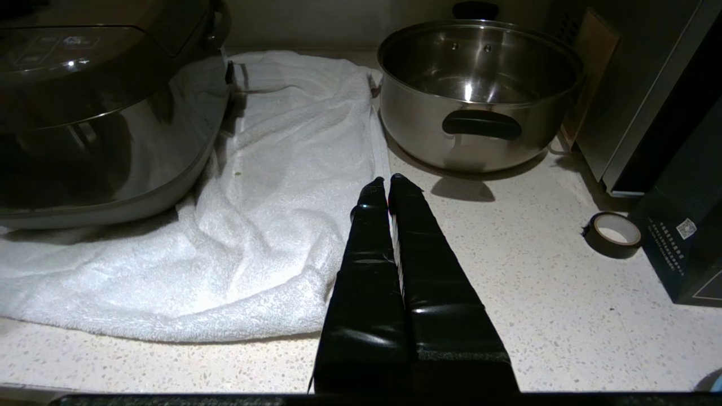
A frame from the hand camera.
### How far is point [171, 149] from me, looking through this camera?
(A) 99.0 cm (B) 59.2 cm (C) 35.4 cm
C

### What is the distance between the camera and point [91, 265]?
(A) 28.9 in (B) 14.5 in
B

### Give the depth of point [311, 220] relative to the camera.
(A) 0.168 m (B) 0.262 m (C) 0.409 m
C

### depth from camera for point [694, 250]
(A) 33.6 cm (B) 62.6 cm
A

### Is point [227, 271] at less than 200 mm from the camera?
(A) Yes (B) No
B

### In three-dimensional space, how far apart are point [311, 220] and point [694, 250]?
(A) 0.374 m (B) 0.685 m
A

